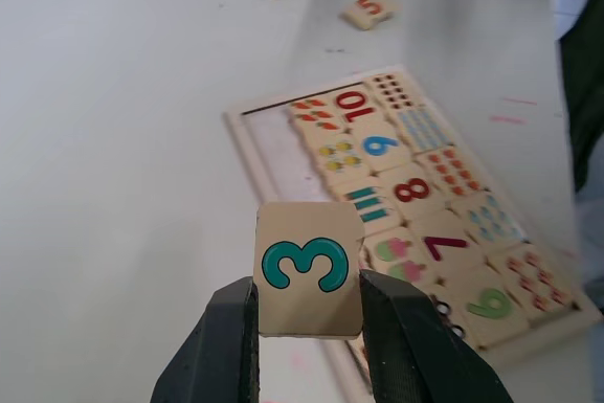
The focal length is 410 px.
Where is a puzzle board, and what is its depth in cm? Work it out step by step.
Position in the image: (363, 139)
Edges: (300, 93), (517, 359)
Size in pixels = sqrt((517 - 300)^2 + (359 - 93)^2) = 343 px
Physical size ≈ 19.9 cm
Distance from the camera = focal length * physical size / size in pixels = 410 * 19.9 / 343 = 23.8 cm
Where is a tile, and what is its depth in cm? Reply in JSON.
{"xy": [377, 210], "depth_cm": 22.3}
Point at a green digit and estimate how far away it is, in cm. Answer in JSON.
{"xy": [495, 307], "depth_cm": 19.6}
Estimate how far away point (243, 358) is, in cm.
6.7
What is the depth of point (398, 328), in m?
0.073
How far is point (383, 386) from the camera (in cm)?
8.3
